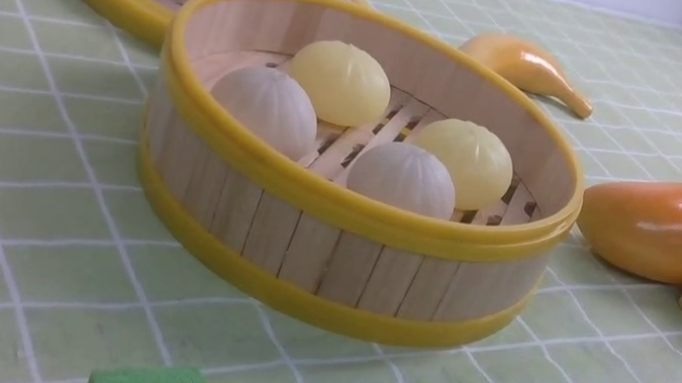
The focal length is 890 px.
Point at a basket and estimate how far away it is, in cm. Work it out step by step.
Location: (397, 277)
Edges: (157, 82), (547, 261)
Size in pixels = √((547 − 157)² + (261 − 82)²) = 429 px
True size ≈ 19.7 cm
Distance from the camera = focal length × true size / size in pixels = 890 × 19.7 / 429 = 40.9 cm
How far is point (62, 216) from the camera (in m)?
0.38
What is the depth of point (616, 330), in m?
0.50
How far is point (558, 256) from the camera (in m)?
0.54
